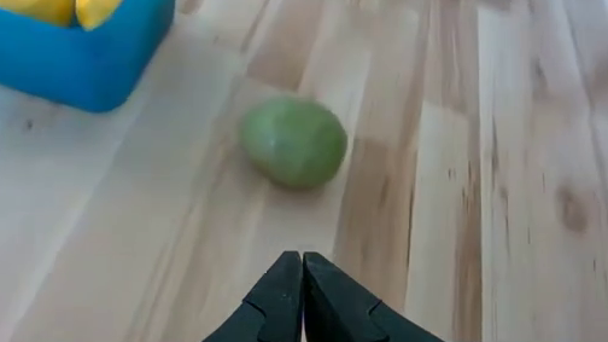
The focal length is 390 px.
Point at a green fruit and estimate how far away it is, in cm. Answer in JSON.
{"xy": [292, 132], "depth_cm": 20.1}
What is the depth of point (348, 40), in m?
0.30
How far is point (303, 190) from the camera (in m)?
0.23
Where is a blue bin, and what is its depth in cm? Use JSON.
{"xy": [77, 67], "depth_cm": 19.7}
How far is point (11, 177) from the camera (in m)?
0.21
